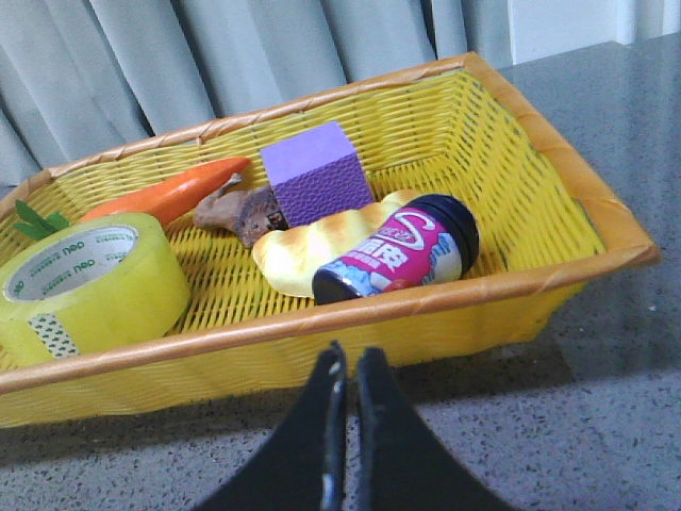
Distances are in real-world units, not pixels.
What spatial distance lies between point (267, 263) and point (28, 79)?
1.436 feet

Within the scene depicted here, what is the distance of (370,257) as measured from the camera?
242mm

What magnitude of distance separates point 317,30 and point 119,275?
0.392 metres

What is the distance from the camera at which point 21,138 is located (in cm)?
65.1

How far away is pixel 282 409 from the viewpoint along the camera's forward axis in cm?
25.7

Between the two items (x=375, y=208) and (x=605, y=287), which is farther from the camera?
(x=375, y=208)

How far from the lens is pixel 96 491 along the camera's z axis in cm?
24.5

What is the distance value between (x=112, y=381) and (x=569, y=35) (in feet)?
1.892

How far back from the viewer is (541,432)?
0.213 metres

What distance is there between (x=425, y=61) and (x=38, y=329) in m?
0.479

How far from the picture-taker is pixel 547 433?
0.212 m

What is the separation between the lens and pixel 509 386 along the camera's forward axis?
23.5 cm

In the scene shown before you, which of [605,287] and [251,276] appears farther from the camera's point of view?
[251,276]

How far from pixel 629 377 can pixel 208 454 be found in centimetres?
19.2

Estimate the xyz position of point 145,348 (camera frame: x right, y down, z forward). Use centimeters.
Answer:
(-7.6, 4.0, 20.1)

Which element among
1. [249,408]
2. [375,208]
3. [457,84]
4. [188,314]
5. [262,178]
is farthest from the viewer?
[262,178]

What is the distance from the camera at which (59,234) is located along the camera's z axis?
0.362 metres

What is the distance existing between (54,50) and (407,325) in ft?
1.768

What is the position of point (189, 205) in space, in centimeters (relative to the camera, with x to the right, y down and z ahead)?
(-12.4, -3.1, 41.9)

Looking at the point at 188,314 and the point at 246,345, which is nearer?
the point at 246,345

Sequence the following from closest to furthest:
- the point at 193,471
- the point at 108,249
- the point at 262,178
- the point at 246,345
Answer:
the point at 246,345, the point at 193,471, the point at 108,249, the point at 262,178

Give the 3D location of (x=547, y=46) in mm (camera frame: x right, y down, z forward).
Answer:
(228, -222, 590)

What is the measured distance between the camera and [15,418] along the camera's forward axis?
264mm
